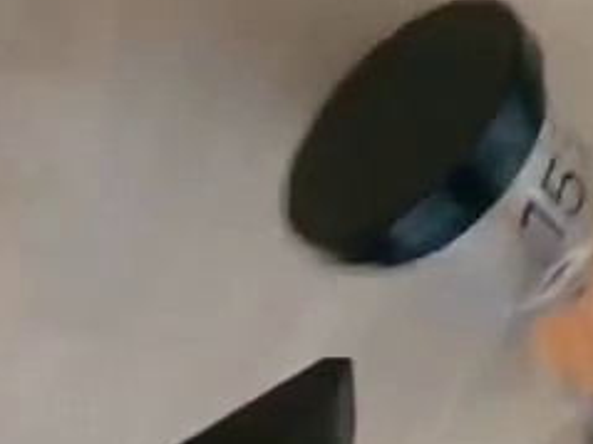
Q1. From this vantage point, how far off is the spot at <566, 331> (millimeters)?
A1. 123 millimeters.

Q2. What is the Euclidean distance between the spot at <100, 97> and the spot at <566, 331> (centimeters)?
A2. 7.8 centimeters.

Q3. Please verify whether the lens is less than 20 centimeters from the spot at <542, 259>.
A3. Yes.

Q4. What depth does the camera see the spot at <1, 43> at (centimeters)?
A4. 11.6 centimeters.

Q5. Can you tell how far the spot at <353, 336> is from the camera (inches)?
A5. 5.9 inches.

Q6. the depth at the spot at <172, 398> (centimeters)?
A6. 15.2 centimeters.

